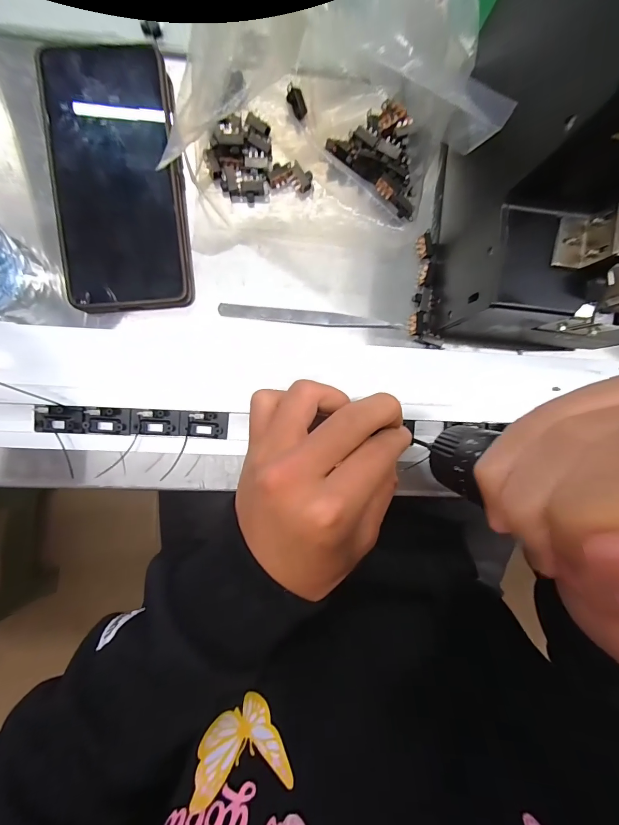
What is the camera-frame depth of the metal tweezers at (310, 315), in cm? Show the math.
Opposite edges: (217, 310), (403, 326)
True size across the view ≈ 13.3 cm
Apparent size = √((403 − 217)² + (326 − 310)²) = 187 px
Focal length ≈ 350 px
Distance from the camera = focal length × true size ÷ apparent size = 350 × 13.3 ÷ 187 = 24.9 cm
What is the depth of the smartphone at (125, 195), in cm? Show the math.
Opposite edges: (102, 44), (137, 310)
True size across the view ≈ 17.7 cm
Apparent size = √((137 − 102)² + (310 − 44)²) = 268 px
Distance from the camera = focal length × true size ÷ apparent size = 350 × 17.7 ÷ 268 = 23.1 cm
